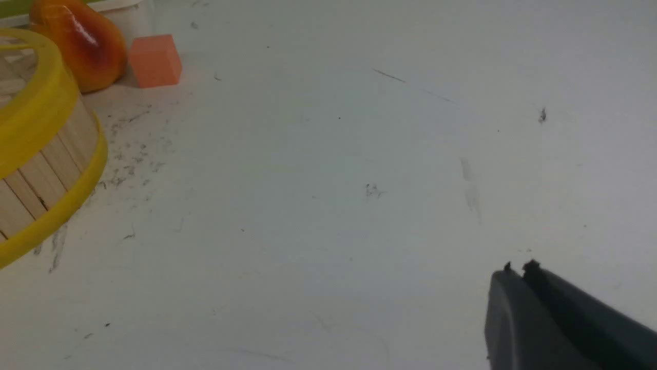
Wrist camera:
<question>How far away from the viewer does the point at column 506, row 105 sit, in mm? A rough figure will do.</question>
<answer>375 mm.</answer>
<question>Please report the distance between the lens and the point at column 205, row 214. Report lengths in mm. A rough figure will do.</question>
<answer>316 mm.</answer>
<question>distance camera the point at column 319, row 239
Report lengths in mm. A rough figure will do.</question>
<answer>290 mm.</answer>
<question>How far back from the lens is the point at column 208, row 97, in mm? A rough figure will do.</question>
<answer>426 mm.</answer>
